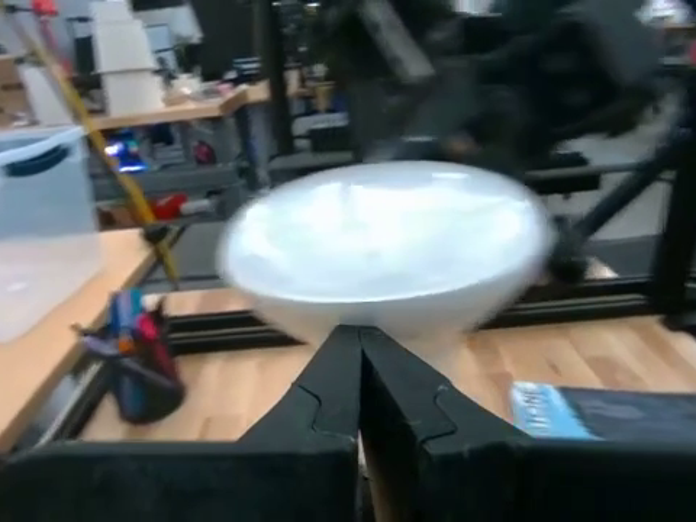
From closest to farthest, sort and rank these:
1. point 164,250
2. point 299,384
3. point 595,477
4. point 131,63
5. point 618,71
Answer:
point 595,477 → point 299,384 → point 618,71 → point 164,250 → point 131,63

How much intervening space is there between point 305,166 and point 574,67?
2.669ft

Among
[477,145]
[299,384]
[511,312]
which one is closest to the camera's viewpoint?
[299,384]

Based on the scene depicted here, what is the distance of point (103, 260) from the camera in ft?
2.894

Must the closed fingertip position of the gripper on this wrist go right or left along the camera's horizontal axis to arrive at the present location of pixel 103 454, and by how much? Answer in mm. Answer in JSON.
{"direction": "left", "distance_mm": 22}

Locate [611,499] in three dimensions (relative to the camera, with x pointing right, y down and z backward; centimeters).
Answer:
(2.1, 1.9, -3.8)

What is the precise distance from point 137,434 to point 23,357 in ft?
0.857

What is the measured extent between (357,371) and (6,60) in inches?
105.97

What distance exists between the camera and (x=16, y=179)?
24.61 inches

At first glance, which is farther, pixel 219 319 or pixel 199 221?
pixel 199 221

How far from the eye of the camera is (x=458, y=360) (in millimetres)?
580

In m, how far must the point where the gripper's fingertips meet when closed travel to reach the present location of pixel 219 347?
0.564

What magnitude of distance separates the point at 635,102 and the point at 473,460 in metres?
0.220

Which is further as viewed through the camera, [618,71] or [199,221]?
[199,221]

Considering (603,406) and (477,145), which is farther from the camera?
(603,406)

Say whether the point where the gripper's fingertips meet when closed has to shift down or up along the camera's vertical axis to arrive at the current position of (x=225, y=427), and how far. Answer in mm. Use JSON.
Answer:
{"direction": "down", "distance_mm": 163}

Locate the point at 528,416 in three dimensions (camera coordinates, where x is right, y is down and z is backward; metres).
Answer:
(0.178, 0.155, -0.474)

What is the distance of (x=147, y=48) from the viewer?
207.0 centimetres

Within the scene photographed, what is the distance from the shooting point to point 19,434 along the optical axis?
0.517 m

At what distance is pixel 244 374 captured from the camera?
0.586 m

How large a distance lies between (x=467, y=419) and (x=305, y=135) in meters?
1.083

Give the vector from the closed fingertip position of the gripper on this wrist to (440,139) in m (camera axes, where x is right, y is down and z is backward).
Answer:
(0.042, -0.080, -0.127)

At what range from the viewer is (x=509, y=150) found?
246 millimetres

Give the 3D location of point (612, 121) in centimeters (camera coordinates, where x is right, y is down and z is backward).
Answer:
(12.0, -6.4, -22.0)

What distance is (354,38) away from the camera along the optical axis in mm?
250

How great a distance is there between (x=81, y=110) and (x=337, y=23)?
75.7 cm

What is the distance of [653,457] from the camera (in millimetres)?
37
